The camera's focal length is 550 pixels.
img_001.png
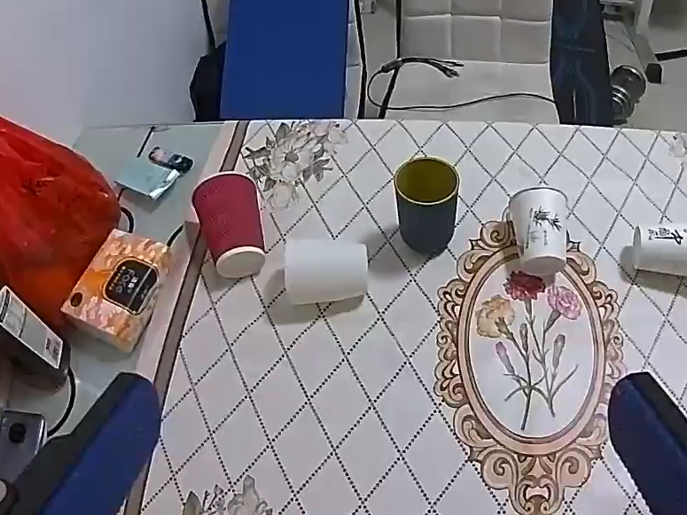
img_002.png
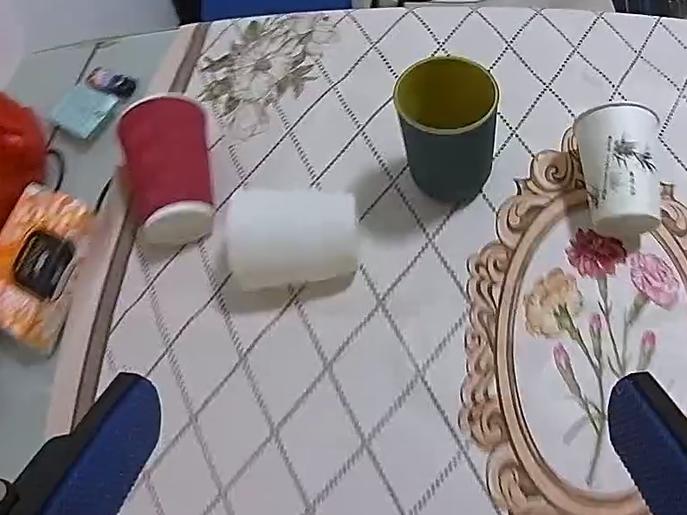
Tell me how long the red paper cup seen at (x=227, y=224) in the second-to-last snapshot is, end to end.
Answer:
About 13.2 cm.
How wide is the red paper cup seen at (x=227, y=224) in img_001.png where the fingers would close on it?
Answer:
About 7.7 cm.
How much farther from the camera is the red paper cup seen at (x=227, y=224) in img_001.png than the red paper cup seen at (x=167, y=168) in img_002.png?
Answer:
20.9 cm.
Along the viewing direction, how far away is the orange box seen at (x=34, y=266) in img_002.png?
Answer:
About 40.5 cm.
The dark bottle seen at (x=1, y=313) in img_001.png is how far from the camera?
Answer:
About 46.5 cm.
